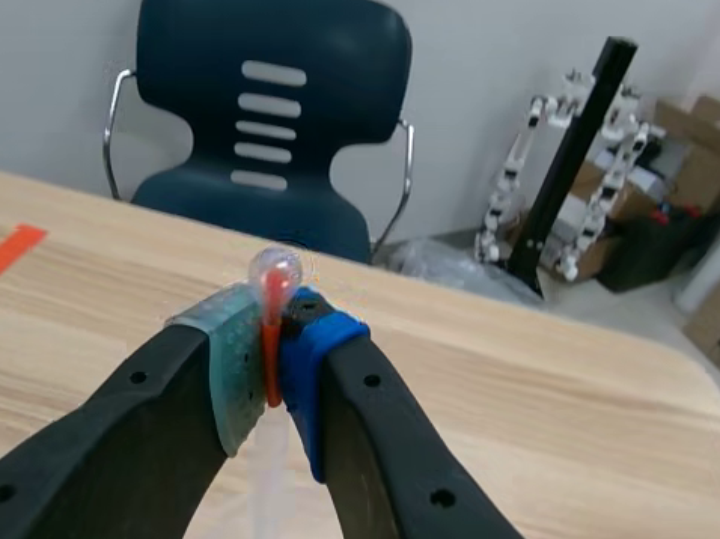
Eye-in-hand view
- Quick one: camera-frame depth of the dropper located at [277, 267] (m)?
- 0.119 m
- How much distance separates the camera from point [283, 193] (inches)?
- 45.2 in
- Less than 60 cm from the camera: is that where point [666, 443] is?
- yes
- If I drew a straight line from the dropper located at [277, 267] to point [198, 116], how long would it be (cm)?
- 101.0 cm
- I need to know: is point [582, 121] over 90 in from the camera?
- no
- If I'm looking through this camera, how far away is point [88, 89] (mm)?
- 1056 mm
